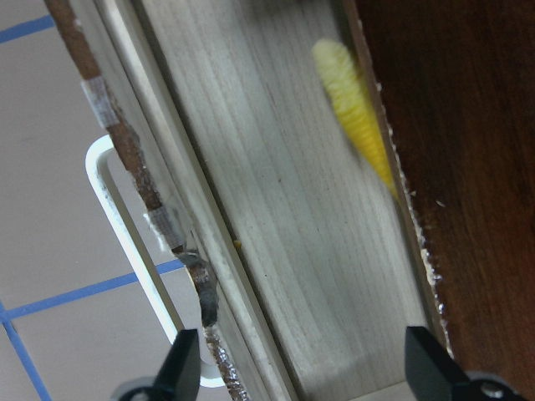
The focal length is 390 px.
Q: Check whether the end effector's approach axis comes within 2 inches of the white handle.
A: No
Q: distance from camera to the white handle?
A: It's 8.2 inches away.
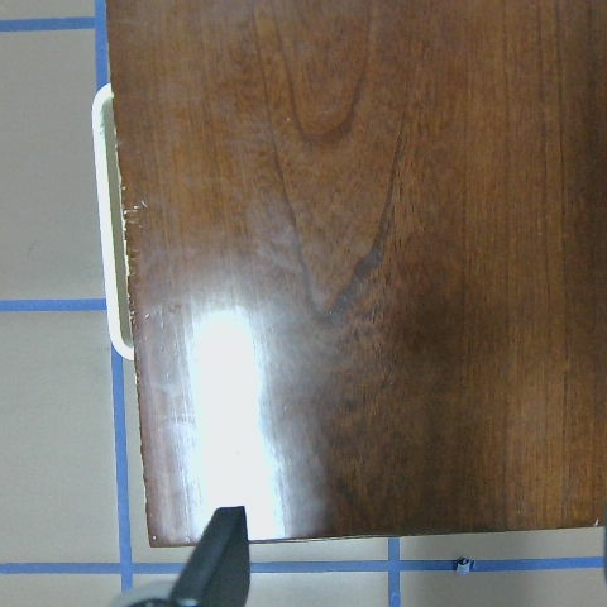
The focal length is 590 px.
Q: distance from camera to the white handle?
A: It's 15.1 inches away.
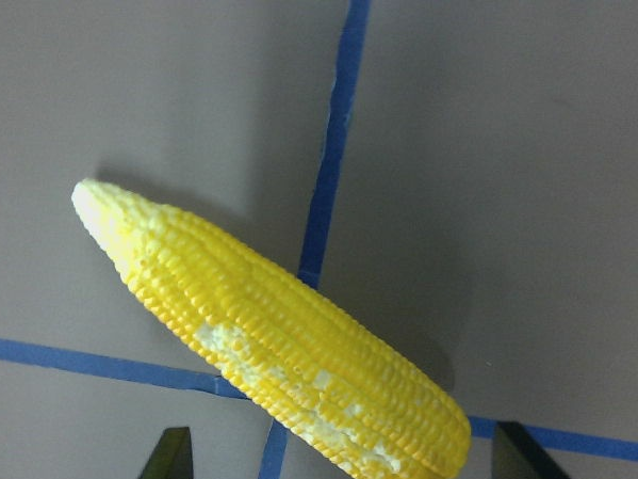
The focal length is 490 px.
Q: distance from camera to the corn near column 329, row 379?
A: It's 7.1 inches away.
